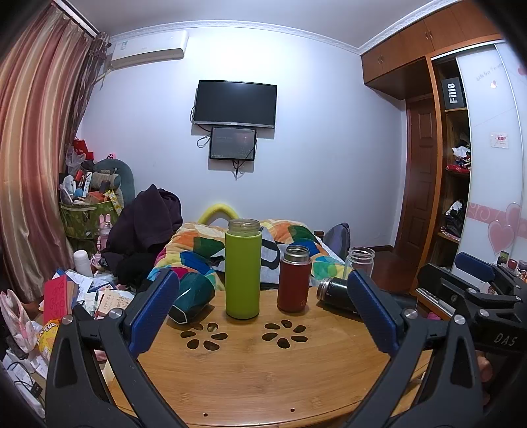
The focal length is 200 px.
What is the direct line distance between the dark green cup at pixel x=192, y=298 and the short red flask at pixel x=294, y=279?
0.184 m
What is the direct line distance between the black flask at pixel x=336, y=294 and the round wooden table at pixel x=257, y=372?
0.216 m
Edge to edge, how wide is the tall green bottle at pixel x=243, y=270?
0.059 m
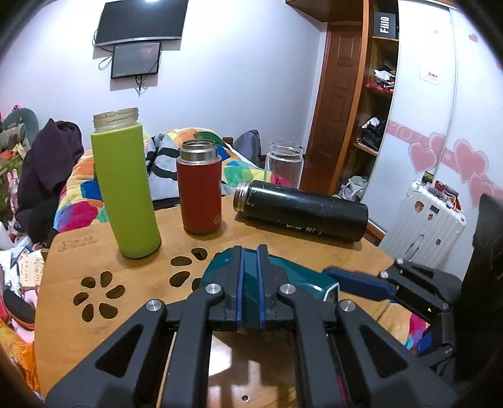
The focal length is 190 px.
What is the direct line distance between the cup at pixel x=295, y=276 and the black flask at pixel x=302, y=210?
0.167 m
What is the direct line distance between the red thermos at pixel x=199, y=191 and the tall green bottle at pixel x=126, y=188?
0.093 m
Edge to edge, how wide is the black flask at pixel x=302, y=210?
0.058 m
